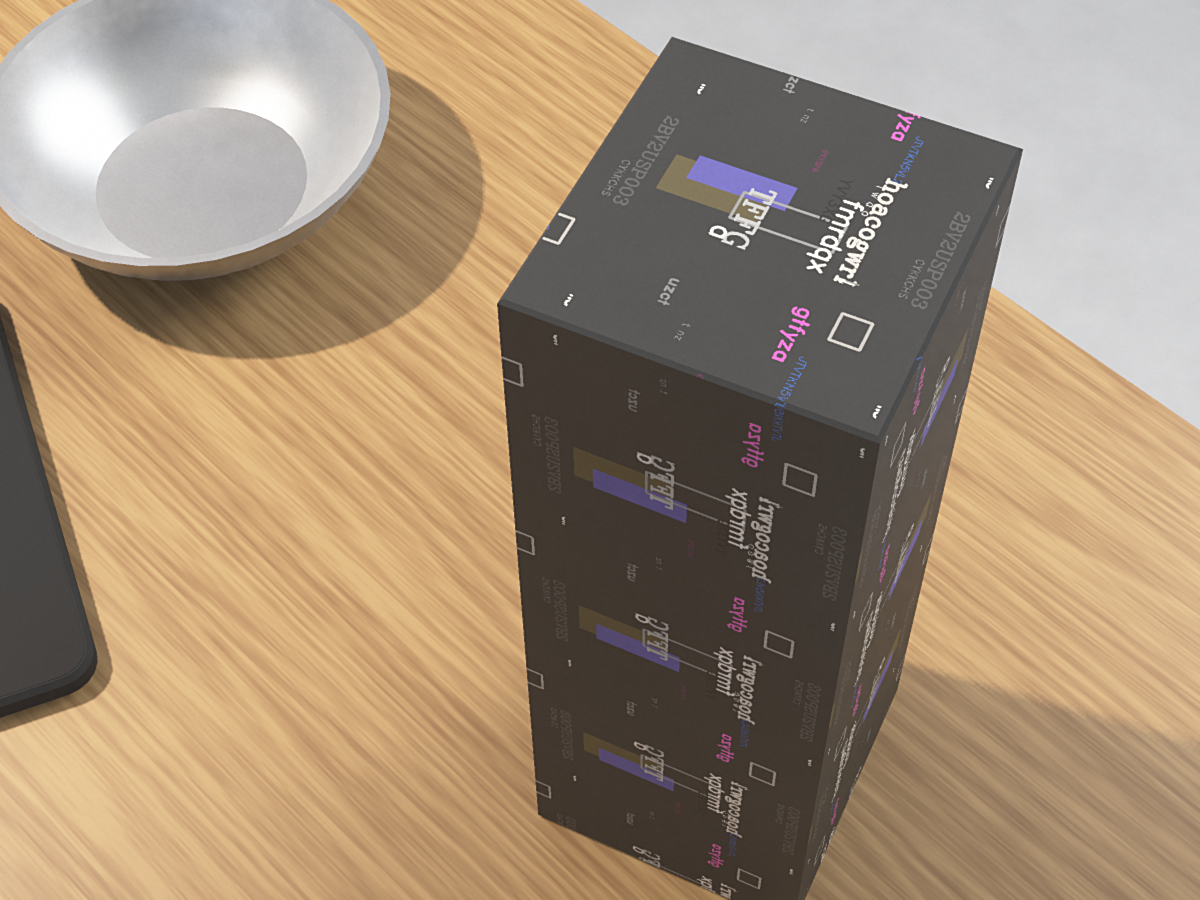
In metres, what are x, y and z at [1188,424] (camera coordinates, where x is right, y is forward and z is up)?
(0.170, 0.572, 0.007)

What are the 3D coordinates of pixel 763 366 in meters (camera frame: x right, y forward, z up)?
(0.027, 0.329, 0.014)

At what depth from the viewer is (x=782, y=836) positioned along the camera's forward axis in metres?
0.448

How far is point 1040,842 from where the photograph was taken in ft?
1.633

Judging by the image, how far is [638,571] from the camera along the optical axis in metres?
0.386

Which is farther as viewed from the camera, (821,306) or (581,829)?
(581,829)

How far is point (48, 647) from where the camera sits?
52.4cm

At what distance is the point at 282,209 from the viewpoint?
0.619 meters

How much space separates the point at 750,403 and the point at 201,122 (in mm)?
363

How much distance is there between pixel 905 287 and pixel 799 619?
0.070 m

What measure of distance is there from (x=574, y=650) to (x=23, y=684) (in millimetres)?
173

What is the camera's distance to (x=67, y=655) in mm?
522

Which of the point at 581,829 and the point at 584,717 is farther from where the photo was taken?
the point at 581,829

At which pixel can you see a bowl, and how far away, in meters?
[187,130], 0.639 meters

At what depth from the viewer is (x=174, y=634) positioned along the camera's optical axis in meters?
0.535

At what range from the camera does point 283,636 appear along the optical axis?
0.534 metres

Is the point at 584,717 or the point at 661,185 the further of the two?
the point at 584,717

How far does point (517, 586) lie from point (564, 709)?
0.321 ft
